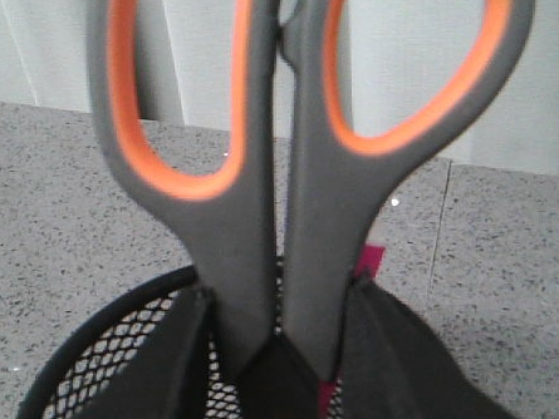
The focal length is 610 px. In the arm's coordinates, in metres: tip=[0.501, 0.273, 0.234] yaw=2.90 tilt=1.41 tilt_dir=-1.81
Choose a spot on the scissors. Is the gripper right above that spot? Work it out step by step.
Scissors: pixel (250, 191)
Where the gripper would land: (282, 330)
Offset right in the image ≈ -0.002 m
Offset up in the image ≈ -0.004 m
Image right, in the arm's axes = (cos(yaw), sin(yaw)) = (cos(2.90), sin(2.90)) = (-0.971, 0.239)
Image up, in the arm's axes = (-sin(yaw), cos(yaw)) = (-0.239, -0.971)
Move = offset right × image right + offset up × image up = -0.002 × (-0.971, 0.239) + (-0.004) × (-0.239, -0.971) = (0.003, 0.003) m
New position = tip + move = (0.501, 0.273) + (0.003, 0.003) = (0.504, 0.276) m
Distance to move = √(0.003² + 0.003²) = 0.004 m
Lined up (within 0.02 m)? 0.004 < 0.02, so yes
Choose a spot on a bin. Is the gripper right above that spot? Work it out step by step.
Bin: pixel (49, 390)
Where the gripper would land: (282, 330)
Offset right in the image ≈ -0.047 m
Offset up in the image ≈ 0.000 m
Image right, in the arm's axes = (cos(yaw), sin(yaw)) = (cos(2.90), sin(2.90)) = (-0.971, 0.239)
Image up, in the arm's axes = (-sin(yaw), cos(yaw)) = (-0.239, -0.971)
Move = offset right × image right + offset up × image up = -0.047 × (-0.971, 0.239) + 0.000 × (-0.239, -0.971) = (0.046, -0.011) m
New position = tip + move = (0.501, 0.273) + (0.046, -0.011) = (0.547, 0.262) m
Distance to move = √(0.046² + (-0.011)²) = 0.047 m
Lined up (within 0.02 m)? 0.047 ≥ 0.02, so no
